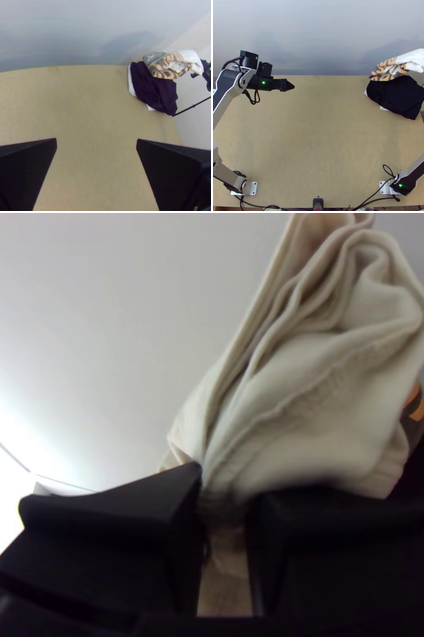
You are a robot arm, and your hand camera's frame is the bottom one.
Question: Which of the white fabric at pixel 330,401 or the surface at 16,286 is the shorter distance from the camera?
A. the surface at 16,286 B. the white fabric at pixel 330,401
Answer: B.

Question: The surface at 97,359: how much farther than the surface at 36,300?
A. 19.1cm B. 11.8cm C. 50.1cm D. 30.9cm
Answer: B.

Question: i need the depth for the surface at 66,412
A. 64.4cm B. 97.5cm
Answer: A.

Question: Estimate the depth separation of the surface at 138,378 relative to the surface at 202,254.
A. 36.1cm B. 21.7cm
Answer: B.

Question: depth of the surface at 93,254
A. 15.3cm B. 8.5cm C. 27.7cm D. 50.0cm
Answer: C.

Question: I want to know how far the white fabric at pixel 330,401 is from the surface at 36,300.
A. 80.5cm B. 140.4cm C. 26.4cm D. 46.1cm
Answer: D.

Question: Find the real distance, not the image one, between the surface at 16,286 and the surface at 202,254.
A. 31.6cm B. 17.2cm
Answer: A.

